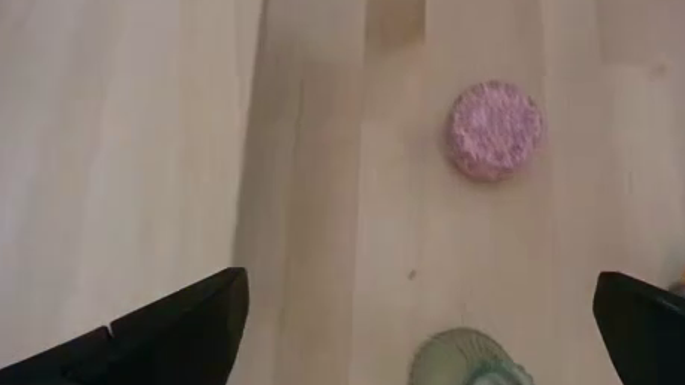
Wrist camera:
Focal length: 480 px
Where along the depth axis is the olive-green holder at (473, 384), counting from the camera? It's 23 centimetres away.
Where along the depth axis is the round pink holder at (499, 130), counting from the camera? It's 31 centimetres away.
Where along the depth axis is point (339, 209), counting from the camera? It's 34 centimetres away.
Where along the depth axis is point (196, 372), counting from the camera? It's 8 centimetres away.
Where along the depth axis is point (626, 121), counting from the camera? It's 35 centimetres away.
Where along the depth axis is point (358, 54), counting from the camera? It's 38 centimetres away.
